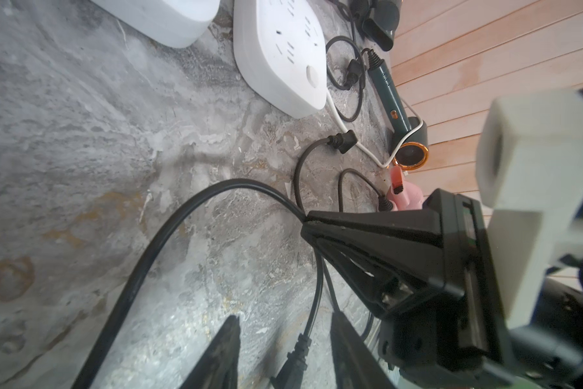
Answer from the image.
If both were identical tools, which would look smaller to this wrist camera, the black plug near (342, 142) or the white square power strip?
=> the black plug
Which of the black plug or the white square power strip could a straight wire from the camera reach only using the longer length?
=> the black plug
